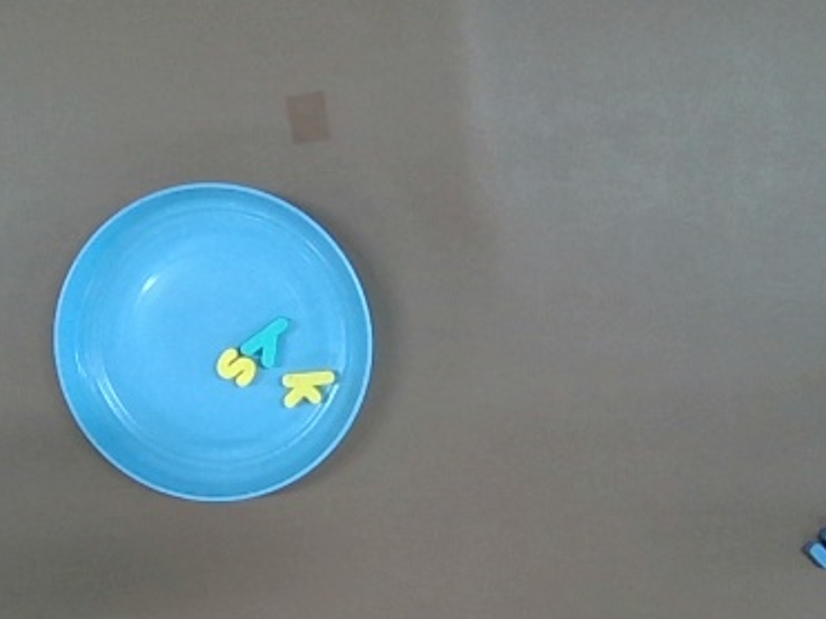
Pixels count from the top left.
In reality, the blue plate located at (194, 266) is 19 cm wide.
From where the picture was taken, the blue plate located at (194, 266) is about 54 cm away.
